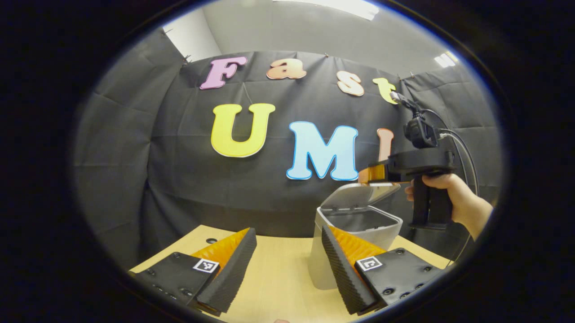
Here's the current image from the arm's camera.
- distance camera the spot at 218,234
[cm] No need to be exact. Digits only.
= 67
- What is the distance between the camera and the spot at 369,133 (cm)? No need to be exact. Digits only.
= 74
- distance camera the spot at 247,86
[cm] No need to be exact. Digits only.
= 71
